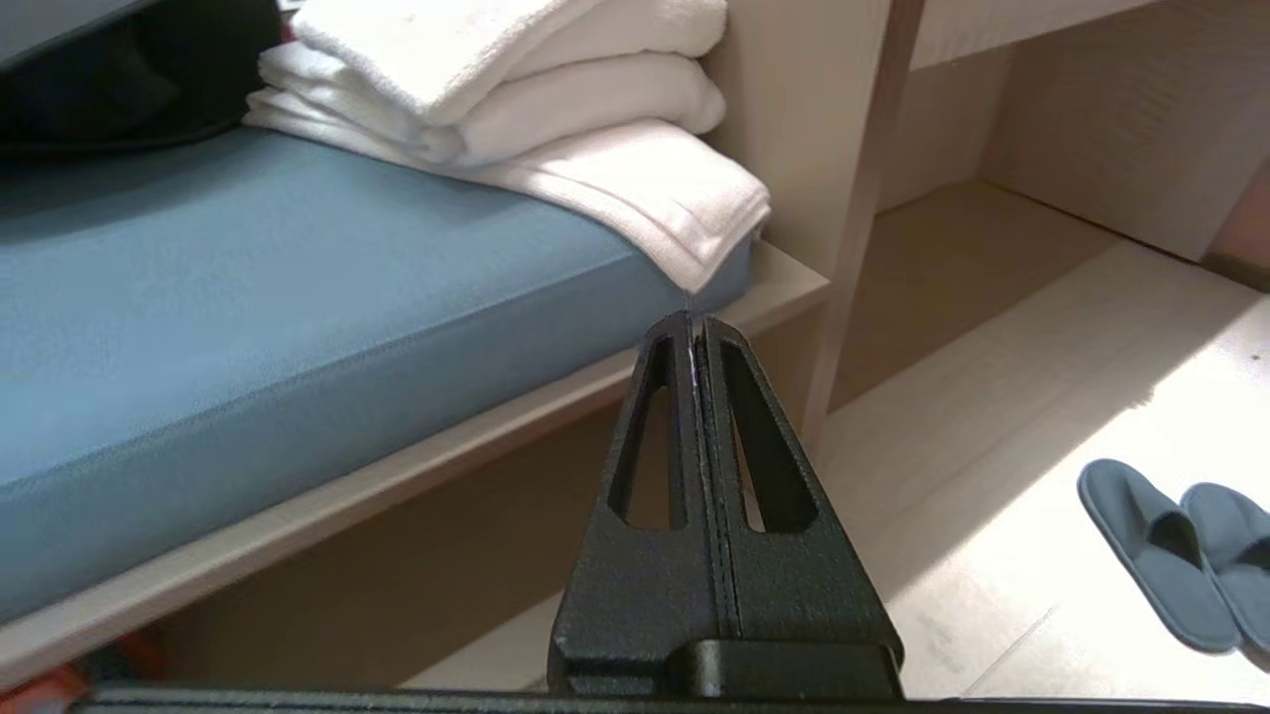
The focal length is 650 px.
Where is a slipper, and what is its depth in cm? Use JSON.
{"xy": [1139, 519], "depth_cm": 82.8}
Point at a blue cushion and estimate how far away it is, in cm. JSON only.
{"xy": [284, 298], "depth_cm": 38.9}
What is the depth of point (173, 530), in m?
0.348
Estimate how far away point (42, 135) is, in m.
0.496
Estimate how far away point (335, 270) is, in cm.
41.1
